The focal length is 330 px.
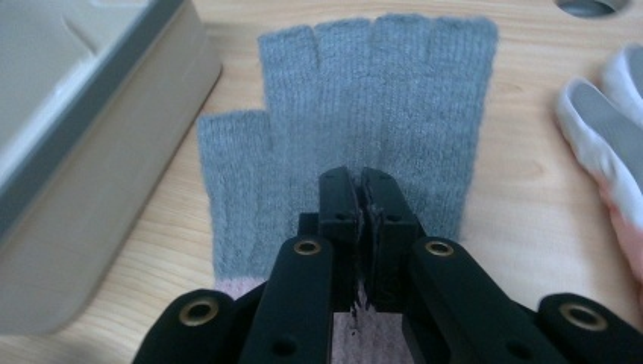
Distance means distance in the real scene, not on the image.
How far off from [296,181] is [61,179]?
13.4cm

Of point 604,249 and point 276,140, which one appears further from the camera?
point 604,249

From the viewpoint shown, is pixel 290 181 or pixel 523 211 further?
pixel 523 211

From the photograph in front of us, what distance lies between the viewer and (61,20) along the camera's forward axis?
312mm

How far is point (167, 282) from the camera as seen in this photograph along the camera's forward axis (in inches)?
8.21

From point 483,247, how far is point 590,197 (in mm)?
68

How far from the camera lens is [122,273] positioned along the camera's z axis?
0.22 m

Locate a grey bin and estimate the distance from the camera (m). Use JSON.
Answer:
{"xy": [97, 173], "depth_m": 0.196}

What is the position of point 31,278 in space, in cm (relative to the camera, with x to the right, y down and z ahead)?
(-15.4, 5.1, 17.4)

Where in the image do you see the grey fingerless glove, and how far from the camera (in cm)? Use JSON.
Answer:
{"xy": [357, 114], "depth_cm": 14.0}

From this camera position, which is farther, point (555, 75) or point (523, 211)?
point (555, 75)

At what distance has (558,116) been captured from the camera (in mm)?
201

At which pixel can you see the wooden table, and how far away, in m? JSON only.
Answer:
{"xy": [522, 182], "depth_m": 0.196}

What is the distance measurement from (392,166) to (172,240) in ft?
0.54

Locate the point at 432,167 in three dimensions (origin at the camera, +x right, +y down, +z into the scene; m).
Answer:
(0.044, -0.006, 0.131)

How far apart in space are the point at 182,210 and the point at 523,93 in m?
0.25

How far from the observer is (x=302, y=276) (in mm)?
62

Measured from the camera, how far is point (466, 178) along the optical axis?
13.0cm

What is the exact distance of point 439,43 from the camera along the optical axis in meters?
0.14

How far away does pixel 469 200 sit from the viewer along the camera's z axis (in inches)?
7.76
